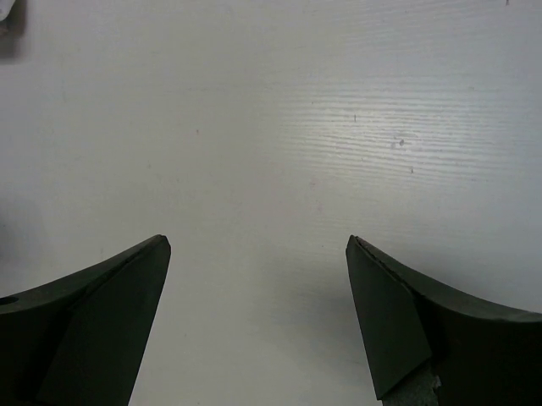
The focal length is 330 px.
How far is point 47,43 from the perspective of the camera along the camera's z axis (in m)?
0.415

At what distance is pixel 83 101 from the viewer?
0.391m

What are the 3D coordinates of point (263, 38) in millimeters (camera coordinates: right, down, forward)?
(-7, -150, 292)

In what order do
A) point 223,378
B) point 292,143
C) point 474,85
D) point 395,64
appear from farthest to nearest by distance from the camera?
point 223,378 > point 292,143 > point 395,64 > point 474,85

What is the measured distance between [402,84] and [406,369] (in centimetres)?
21.8

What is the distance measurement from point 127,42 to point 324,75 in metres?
0.232

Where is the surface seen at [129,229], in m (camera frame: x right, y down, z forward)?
(-0.157, 0.024, 0.365)

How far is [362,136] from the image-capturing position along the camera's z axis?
0.259 meters

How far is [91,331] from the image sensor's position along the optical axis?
0.086 meters

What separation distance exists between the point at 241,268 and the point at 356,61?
20.2cm

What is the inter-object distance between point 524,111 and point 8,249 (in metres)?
0.605

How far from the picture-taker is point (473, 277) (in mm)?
230

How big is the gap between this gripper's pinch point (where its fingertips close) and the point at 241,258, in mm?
162

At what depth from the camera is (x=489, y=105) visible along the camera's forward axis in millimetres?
224

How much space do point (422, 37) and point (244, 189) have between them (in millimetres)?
184

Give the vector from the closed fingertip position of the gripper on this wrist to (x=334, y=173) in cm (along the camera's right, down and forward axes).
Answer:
(5.7, -4.4, 12.0)

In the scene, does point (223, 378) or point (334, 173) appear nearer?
point (334, 173)

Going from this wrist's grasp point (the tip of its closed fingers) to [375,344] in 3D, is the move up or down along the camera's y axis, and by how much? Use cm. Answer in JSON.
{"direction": "down", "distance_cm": 2.9}

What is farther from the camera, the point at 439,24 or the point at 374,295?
the point at 439,24

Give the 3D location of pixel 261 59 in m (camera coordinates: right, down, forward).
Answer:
(-0.009, -0.132, 0.293)

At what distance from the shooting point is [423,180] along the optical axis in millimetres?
242

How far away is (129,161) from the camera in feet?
1.190

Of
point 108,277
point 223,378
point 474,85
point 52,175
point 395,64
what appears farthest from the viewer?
point 52,175

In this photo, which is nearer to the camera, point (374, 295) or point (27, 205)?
point (374, 295)

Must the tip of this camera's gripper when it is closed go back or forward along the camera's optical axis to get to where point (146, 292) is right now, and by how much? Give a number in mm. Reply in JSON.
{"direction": "back", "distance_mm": 25}

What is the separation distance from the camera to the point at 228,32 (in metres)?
0.307
